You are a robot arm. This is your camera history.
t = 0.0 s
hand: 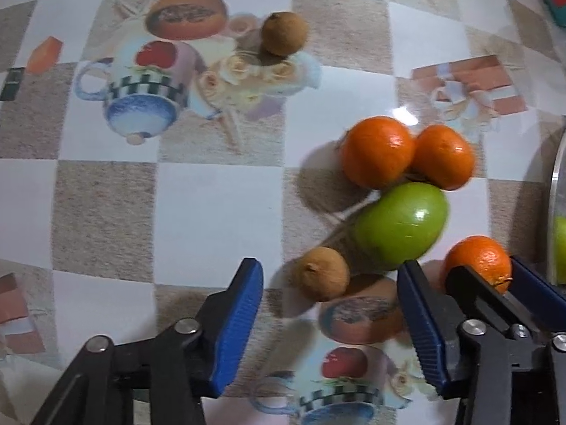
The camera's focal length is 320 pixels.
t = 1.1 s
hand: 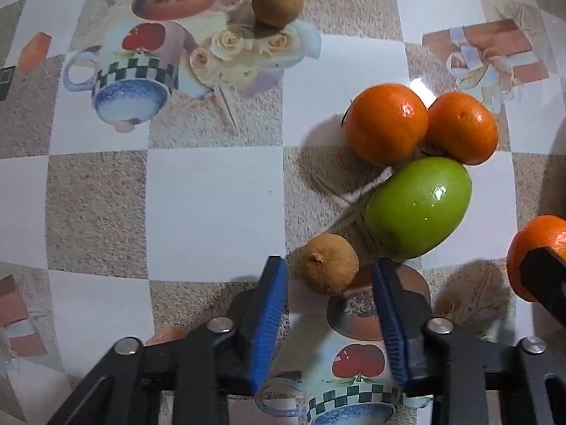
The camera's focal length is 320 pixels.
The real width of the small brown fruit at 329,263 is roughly 24mm.
